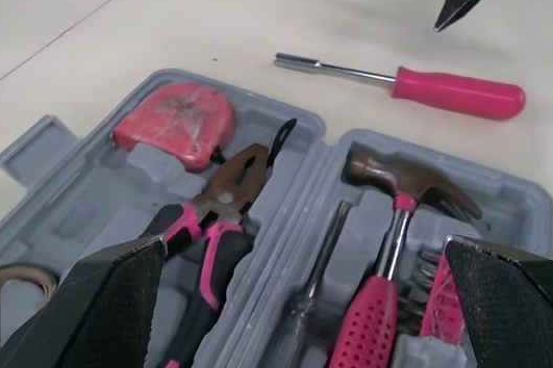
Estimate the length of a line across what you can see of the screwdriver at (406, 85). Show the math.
Physical span ≈ 17.2 cm
Opposite edges: (274, 63), (524, 105)
Apparent span = √((524 − 274)² + (105 − 63)²) = 254 px
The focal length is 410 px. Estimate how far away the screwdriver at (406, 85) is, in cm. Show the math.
Depth = focal length × physical span ÷ apparent span = 410 × 17.2 ÷ 254 = 27.8 cm
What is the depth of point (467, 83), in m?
0.28
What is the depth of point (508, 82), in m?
0.30
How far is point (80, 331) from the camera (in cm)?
6.1
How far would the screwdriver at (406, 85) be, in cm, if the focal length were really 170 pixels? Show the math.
Depth = focal length × physical span ÷ apparent span = 170 × 17.2 ÷ 254 = 11.5 cm
